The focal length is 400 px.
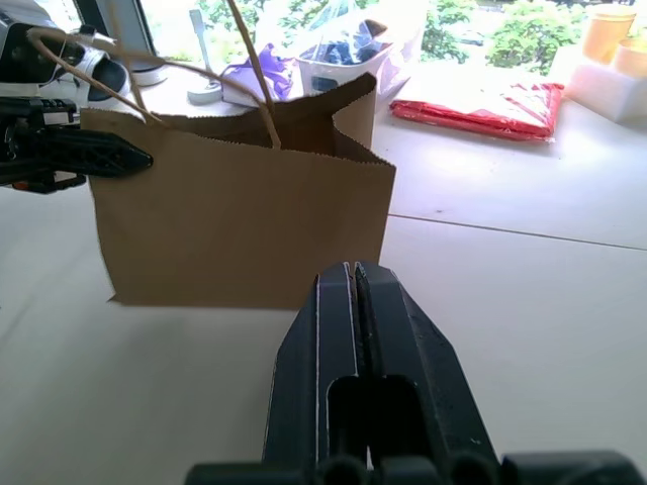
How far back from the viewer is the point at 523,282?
32.5cm

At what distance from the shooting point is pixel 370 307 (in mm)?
72

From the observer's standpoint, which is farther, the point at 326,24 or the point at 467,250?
the point at 326,24

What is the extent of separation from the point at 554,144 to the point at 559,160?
37mm

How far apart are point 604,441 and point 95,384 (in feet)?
1.084

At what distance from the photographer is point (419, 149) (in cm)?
49.5

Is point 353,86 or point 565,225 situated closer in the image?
point 353,86

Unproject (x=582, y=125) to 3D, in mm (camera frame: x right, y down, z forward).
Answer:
(348, -158, 521)

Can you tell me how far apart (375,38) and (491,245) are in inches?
14.18

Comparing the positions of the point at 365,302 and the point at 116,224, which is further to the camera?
the point at 116,224

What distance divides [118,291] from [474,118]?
1.494 feet

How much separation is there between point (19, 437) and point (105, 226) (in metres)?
0.146

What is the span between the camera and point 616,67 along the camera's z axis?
51.5cm

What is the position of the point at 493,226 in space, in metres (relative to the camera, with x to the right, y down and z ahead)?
(0.166, -0.017, 0.377)

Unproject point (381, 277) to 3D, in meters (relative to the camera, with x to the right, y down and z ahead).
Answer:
(0.013, 0.007, 0.080)

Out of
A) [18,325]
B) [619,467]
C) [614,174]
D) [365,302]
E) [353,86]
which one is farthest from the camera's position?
[614,174]

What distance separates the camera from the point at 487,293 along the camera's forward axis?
12.44 inches

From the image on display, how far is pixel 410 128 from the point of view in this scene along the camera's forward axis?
0.539 metres

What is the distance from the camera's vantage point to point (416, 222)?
384 millimetres

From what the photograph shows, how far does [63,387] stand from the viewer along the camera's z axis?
0.912ft

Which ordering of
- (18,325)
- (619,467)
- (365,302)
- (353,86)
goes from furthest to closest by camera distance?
1. (18,325)
2. (353,86)
3. (365,302)
4. (619,467)

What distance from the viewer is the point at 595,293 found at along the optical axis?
0.315 metres

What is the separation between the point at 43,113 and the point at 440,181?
36.1cm
